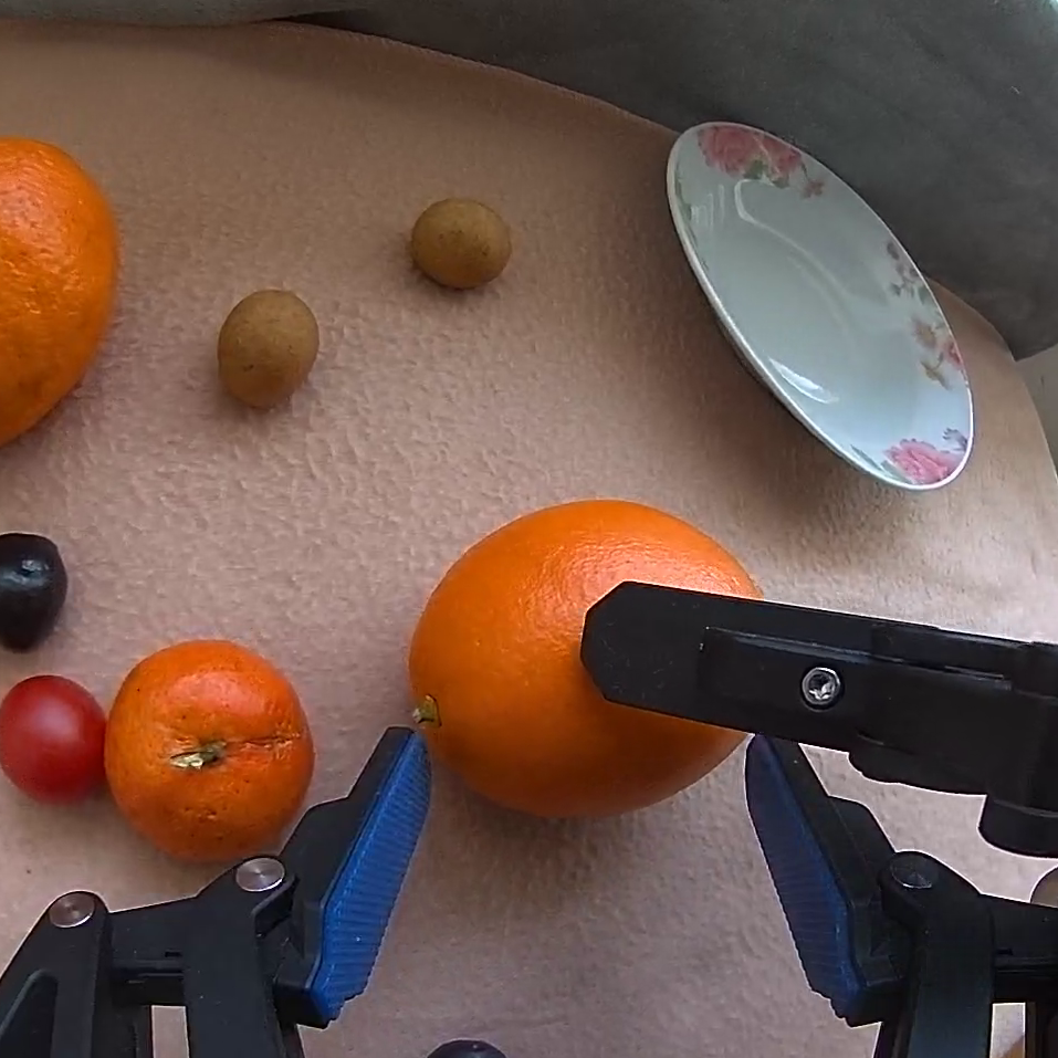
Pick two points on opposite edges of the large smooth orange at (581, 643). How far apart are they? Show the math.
True size ≈ 6.0 cm
Edge pixels: (560, 818), (599, 499)
Apparent size = √((599 - 560)² + (818 - 499)²) = 321 px
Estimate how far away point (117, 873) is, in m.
0.10
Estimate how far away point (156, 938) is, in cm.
6.2
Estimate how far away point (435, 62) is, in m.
0.19
